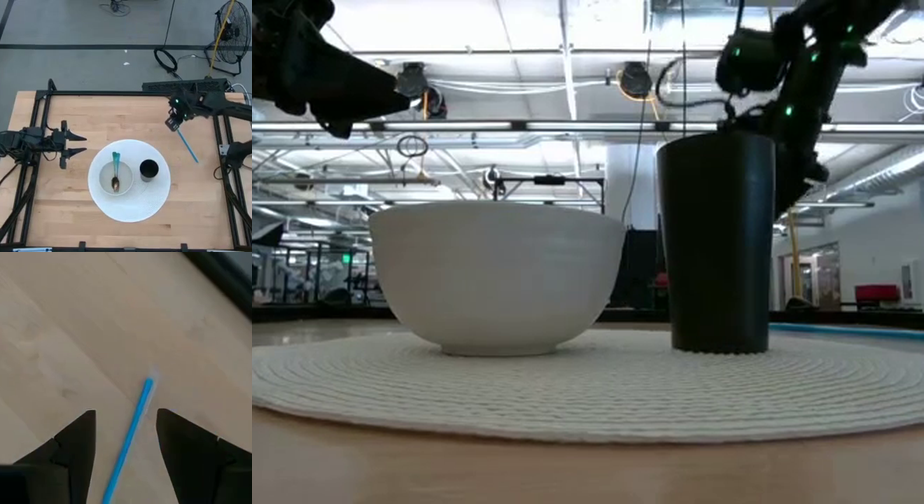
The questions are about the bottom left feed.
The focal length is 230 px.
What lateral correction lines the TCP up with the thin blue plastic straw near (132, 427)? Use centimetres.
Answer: Roughly 1.8 cm right.
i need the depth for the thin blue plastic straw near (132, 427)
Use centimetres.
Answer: Roughly 22.4 cm.
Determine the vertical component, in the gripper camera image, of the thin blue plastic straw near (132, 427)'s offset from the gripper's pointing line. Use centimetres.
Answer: About 6.8 cm down.
